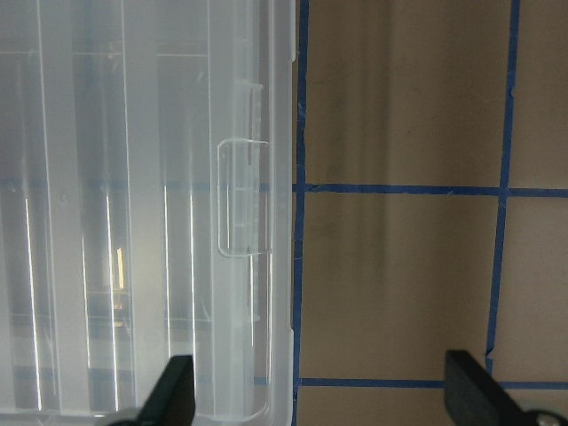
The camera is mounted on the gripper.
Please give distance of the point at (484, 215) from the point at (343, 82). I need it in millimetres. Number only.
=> 224
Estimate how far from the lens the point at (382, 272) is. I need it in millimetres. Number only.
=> 487
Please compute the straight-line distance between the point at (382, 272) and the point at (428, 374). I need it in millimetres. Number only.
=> 140
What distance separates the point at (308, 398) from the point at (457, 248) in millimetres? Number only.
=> 255
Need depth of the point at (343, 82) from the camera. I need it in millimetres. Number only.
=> 462
